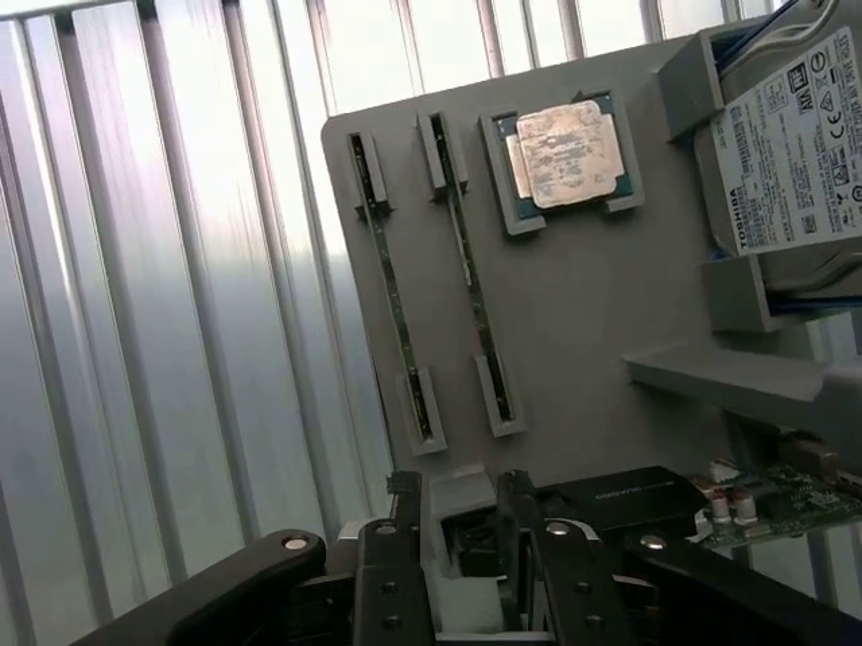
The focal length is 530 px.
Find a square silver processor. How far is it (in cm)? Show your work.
Position in the image: (567, 155)
Endpoints: (512, 167), (618, 142)
Size in pixels = √((618 - 512)² + (167 - 142)²) = 109 px
Real size ≈ 4.9 cm
Distance = focal length · real size / size in pixels = 530 · 4.9 / 109 = 23.8 cm
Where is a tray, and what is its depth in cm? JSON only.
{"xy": [593, 311], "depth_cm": 25.0}
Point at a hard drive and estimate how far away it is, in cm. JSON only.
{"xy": [795, 147], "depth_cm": 18.3}
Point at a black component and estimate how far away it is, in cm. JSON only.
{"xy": [626, 495], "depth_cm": 20.1}
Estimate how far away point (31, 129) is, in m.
0.252
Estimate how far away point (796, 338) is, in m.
0.254
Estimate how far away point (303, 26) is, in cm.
25.4
